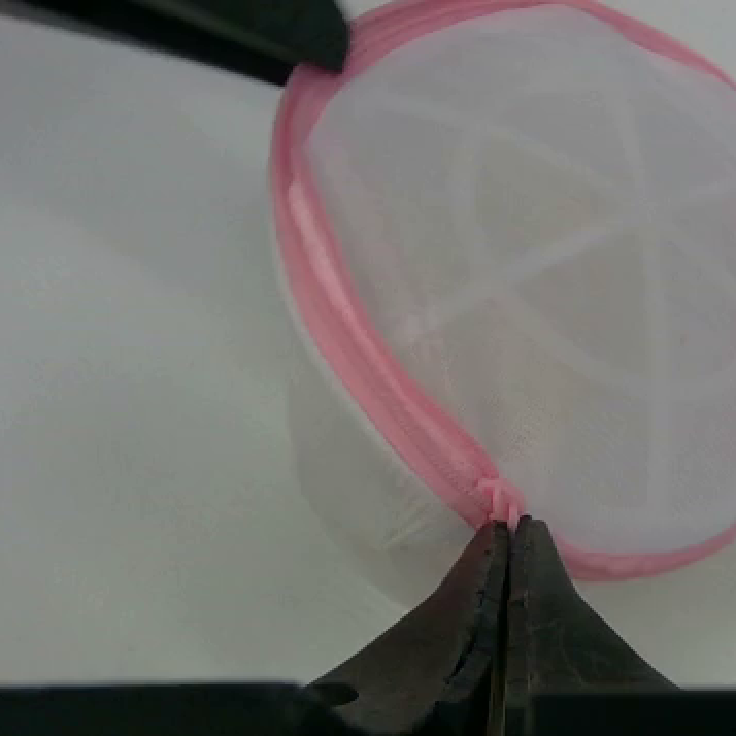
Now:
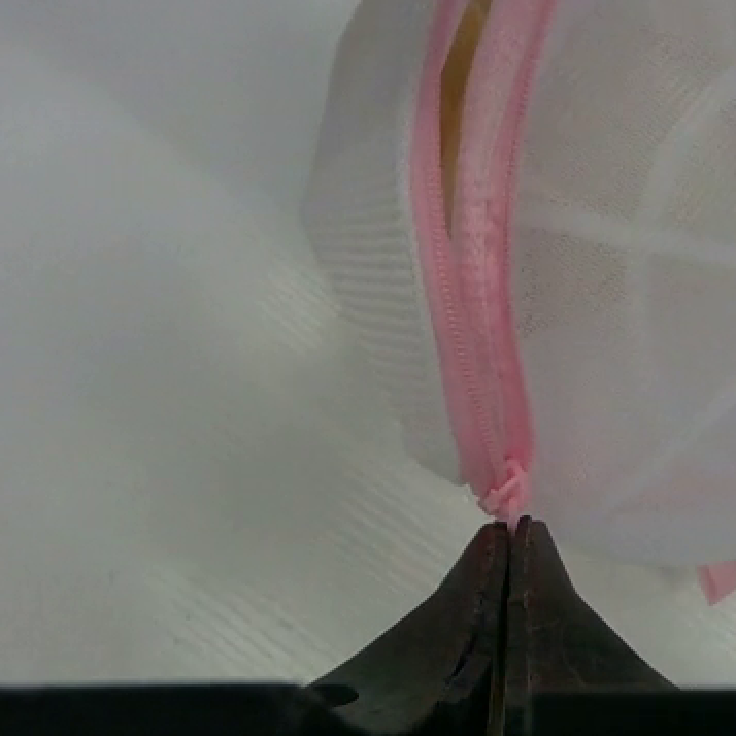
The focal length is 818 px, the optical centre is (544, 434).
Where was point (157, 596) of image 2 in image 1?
[180, 659]
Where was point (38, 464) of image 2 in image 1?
[85, 546]
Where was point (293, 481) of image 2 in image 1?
[299, 553]
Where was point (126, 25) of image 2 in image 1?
[173, 182]
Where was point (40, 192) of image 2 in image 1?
[98, 319]
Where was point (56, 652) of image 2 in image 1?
hidden
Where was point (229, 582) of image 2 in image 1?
[242, 644]
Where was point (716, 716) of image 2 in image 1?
on the gripper
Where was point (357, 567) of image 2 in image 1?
[353, 628]
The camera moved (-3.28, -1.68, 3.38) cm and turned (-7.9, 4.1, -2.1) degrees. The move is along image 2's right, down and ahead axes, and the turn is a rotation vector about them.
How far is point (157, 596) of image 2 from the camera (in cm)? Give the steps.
Match in image 1: (180, 659)
Lens distortion: small
Without the rotation = (180, 659) rotated by (7.9, -4.1, 2.1) degrees = (112, 533)
Parallax in y = 533 - 596 = -63 px
Pixels from centre = 533 - 434 = 99 px
Depth = (focal length * move down - pixels from centre * move ahead) / parallax = (818 * (-1.68) - 99 * 3.38) / (-63) = (-1374.24 - 334.62) / (-63) = -1708.86 / (-63) = 27.1 cm
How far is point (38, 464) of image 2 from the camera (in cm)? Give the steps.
Match in image 1: (85, 546)
Lens distortion: small
Without the rotation = (85, 546) rotated by (7.9, -4.1, 2.1) degrees = (7, 416)
Parallax in y = 416 - 464 = -48 px
Pixels from centre = 416 - 434 = -18 px
Depth = (focal length * move down - pixels from centre * move ahead) / parallax = (818 * (-1.68) - (-18) * 3.38) / (-48) = (-1374.24 - (-60.84)) / (-48) = -1313.4 / (-48) = 27.4 cm
